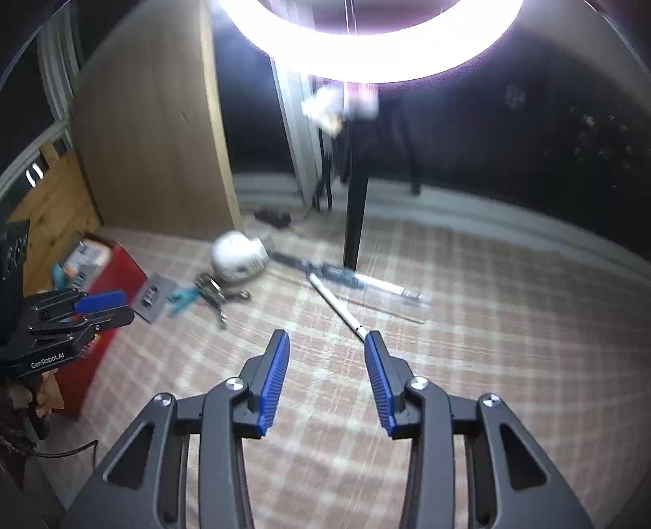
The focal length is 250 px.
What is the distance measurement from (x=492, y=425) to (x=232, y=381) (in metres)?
0.087

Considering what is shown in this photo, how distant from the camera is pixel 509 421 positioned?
0.051m

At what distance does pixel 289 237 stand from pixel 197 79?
0.833 feet

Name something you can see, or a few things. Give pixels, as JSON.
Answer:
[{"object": "ring-light stand", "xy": [356, 220]}]

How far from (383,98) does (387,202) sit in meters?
0.158

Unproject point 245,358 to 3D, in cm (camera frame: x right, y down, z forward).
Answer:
(-8.4, 9.1, 23.9)

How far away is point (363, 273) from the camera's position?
0.952 feet

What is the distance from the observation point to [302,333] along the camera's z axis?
252 mm

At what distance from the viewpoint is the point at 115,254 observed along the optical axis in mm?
264

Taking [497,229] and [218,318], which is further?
[497,229]

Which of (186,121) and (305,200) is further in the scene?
(305,200)

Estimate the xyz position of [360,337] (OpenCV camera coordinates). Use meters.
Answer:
(0.034, 0.066, 0.241)

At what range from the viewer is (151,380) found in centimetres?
22.7

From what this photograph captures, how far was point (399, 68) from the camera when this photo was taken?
0.139m

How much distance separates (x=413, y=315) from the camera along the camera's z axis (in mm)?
248

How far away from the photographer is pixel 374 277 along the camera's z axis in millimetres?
285

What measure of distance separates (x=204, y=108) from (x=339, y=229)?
245 millimetres

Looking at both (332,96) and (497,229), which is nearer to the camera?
(332,96)
